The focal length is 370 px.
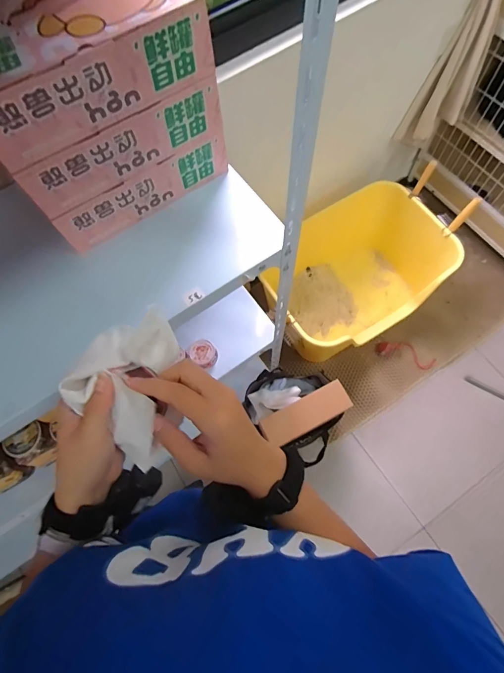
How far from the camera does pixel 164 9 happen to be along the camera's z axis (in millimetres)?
387

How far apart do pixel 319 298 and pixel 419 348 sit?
17.04 inches

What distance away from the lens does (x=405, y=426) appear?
52.94 inches

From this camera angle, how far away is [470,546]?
1.175 m

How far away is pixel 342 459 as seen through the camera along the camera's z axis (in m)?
1.325

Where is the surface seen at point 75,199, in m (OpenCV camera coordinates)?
(-0.235, -0.182, 0.490)

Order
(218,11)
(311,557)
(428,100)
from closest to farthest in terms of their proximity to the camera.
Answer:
(311,557) → (218,11) → (428,100)

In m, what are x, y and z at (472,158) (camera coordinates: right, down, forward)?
(0.800, -0.647, 1.339)

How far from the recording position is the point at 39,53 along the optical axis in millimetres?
374

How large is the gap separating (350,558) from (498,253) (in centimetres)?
157.6

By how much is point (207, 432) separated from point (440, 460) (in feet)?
4.200

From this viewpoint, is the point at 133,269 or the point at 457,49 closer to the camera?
the point at 133,269

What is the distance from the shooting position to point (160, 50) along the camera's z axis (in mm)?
406

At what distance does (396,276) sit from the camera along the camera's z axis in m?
1.477

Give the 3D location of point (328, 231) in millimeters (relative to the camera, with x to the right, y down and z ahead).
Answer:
(324, -443, 1550)

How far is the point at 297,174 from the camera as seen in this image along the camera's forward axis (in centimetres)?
40.7

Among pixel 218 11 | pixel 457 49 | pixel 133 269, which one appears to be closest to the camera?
pixel 133 269

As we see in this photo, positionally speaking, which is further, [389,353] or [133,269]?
[389,353]

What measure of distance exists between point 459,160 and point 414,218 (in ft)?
1.081

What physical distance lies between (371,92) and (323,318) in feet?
2.508

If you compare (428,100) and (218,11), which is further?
(428,100)

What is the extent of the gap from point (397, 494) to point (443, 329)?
0.684 meters

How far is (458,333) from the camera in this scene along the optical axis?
58.44 inches
